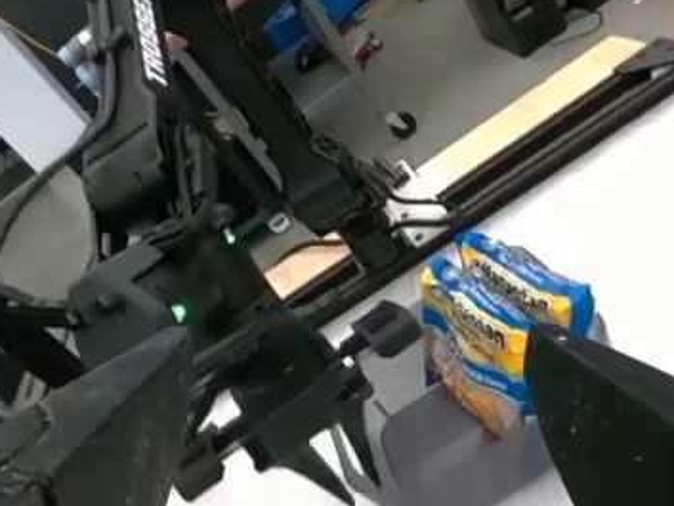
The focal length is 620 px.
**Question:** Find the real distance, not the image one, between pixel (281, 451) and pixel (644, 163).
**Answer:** Approximately 43.4 cm.

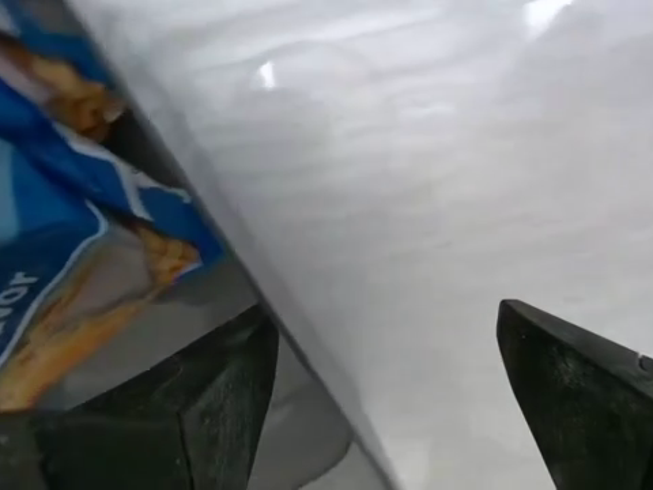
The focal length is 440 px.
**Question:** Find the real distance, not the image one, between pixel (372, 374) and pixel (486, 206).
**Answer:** Approximately 7.4 cm.

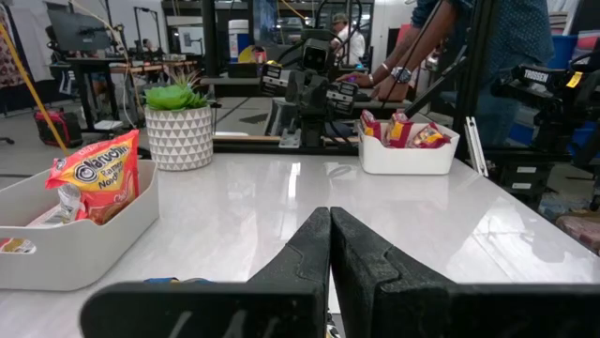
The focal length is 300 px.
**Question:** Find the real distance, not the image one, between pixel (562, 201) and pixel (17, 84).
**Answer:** Approximately 707.8 cm.

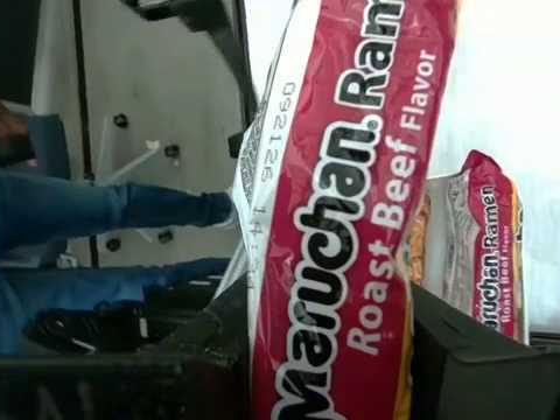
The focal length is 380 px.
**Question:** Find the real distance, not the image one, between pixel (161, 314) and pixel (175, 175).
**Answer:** Approximately 116.2 cm.

